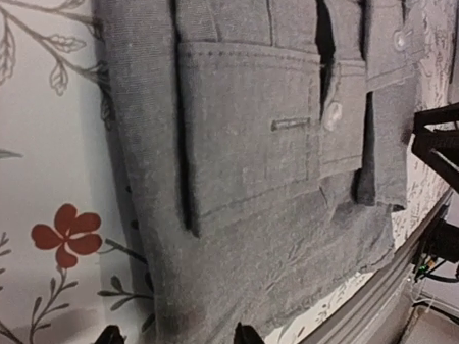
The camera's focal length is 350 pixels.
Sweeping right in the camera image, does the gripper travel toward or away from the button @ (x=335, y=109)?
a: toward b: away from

a

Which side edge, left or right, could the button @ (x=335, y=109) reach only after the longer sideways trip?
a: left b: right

a

